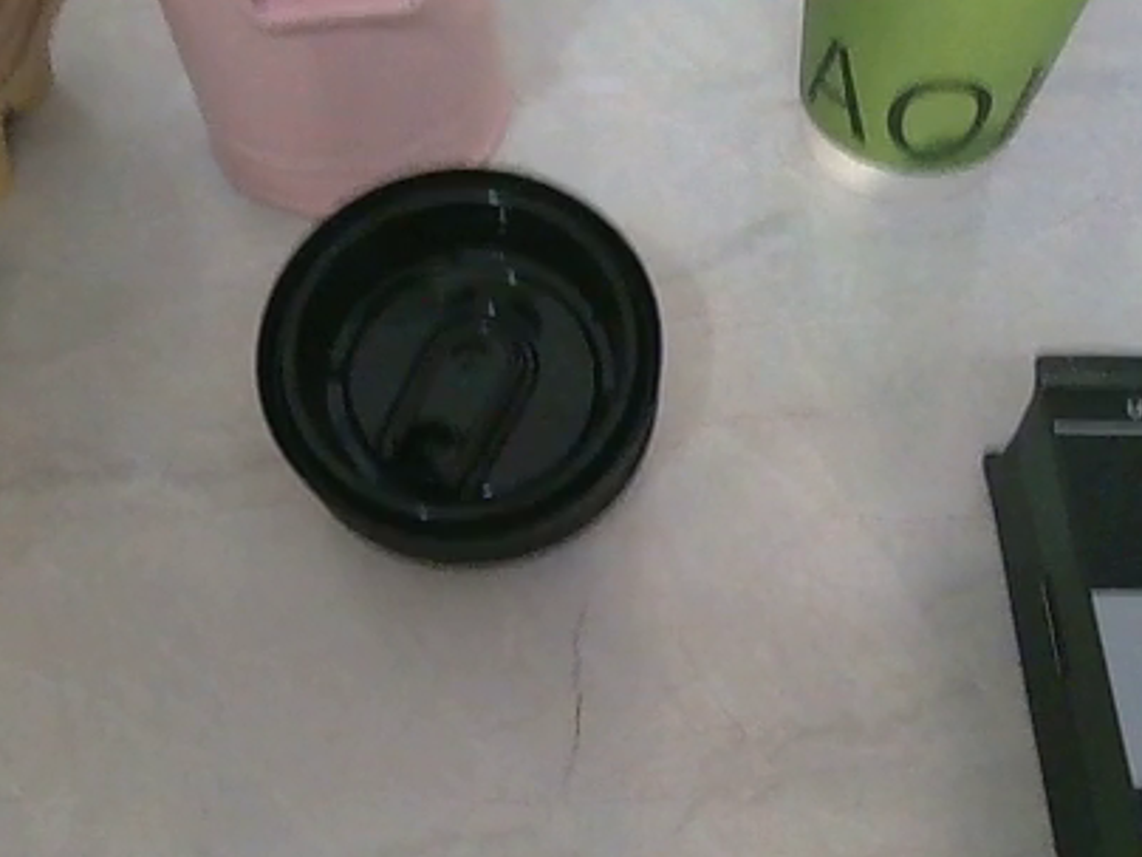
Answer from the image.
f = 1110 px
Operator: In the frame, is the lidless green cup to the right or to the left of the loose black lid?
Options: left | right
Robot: right
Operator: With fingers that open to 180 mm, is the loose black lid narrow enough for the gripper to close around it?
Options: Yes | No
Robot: Yes
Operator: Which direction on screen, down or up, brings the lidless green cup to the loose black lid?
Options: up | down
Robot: down
